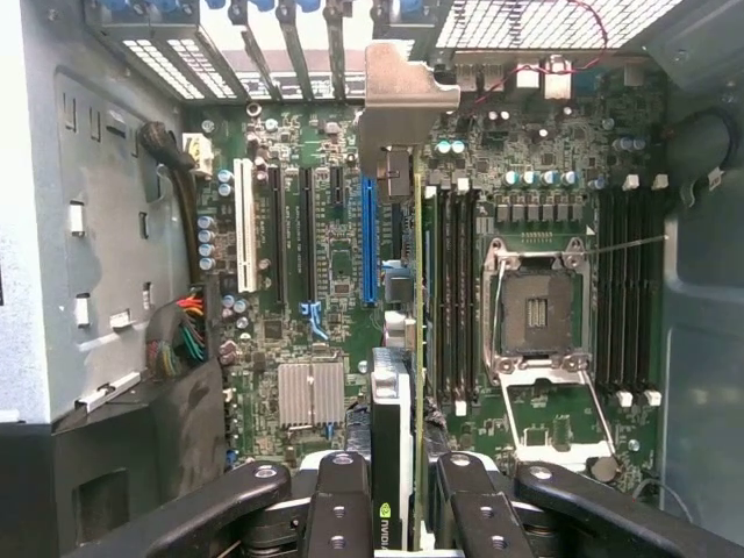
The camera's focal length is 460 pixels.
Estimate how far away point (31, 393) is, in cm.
16.7
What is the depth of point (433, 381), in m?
0.309
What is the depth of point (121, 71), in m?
0.225
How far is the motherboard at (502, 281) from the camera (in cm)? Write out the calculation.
Real size ≈ 30.4 cm
Edges: (219, 281), (657, 281)
Apparent size = 657 - 219 = 438 px
Depth = focal length * real size / apparent size = 460 * 30.4 / 438 = 31.9 cm
